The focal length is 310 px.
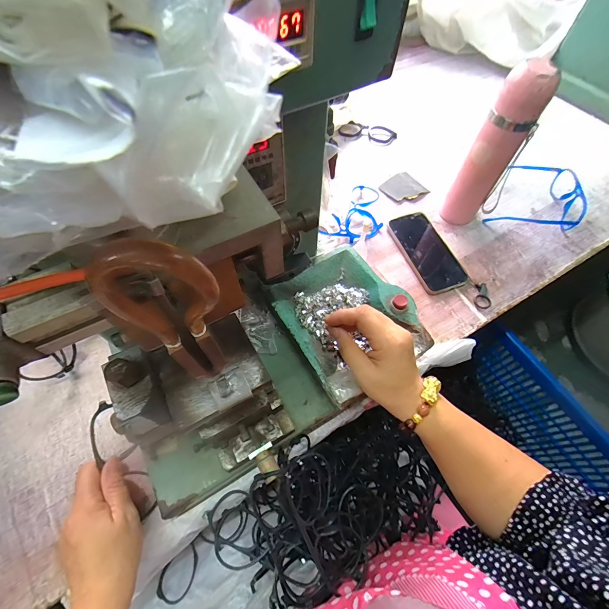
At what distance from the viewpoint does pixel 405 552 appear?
1.042 feet

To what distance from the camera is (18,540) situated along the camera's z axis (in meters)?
0.338

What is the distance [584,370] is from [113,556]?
1.602m

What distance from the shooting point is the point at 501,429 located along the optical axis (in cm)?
98.8

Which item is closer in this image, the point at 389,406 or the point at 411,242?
the point at 389,406

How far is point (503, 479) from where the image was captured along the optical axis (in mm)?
298

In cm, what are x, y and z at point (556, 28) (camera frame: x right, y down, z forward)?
(59.0, -64.5, 72.2)

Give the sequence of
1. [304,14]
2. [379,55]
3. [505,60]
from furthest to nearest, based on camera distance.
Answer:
[505,60] → [379,55] → [304,14]

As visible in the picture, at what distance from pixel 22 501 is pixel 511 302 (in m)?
0.710

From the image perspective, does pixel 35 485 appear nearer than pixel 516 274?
Yes

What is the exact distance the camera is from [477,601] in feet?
0.711

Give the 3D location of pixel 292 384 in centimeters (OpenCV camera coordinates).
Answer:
(-1.4, 10.1, 38.7)

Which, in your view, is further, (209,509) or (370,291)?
(370,291)

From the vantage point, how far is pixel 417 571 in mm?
269

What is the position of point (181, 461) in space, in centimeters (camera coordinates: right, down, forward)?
(-13.5, 17.3, 33.9)

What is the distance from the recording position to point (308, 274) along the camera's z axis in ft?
1.432

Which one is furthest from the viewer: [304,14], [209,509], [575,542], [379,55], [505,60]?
[505,60]

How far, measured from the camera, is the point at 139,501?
35.1 centimetres

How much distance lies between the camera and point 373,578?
0.990 ft

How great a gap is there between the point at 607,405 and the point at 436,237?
123.8 cm

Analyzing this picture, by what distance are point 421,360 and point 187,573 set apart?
0.438m

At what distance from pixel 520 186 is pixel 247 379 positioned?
0.686 meters

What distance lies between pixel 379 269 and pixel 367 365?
0.248 meters
